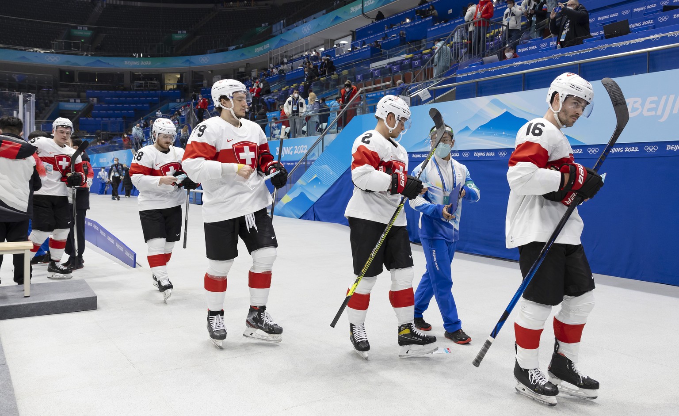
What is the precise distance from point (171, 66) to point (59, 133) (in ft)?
108

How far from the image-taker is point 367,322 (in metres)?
4.10

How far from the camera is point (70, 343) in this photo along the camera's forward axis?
350 centimetres

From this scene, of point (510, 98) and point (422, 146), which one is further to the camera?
point (422, 146)

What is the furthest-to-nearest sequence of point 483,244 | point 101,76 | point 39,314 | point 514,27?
point 101,76 > point 514,27 > point 483,244 > point 39,314

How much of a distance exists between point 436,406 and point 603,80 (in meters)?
2.00

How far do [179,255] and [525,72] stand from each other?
5.57m

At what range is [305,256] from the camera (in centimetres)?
734

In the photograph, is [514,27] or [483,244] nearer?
[483,244]

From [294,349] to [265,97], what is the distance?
19066 millimetres

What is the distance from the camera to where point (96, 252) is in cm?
778

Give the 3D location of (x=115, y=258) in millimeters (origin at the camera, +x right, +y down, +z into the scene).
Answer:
(-3152, 714, 7051)

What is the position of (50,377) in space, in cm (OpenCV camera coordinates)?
(-167, 98, 290)

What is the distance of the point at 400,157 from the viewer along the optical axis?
3.36 m

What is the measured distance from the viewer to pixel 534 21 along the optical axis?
10508 millimetres

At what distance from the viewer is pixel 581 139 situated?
6.17 m

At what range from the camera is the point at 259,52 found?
1257 inches

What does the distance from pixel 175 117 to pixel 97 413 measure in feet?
72.3

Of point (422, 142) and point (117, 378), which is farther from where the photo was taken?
point (422, 142)

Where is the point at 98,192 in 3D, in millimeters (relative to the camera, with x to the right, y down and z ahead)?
(-12592, -831, 26203)

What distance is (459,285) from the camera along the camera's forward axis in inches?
219

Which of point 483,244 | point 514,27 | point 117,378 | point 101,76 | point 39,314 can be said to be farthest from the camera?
point 101,76

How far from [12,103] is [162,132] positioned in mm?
4525
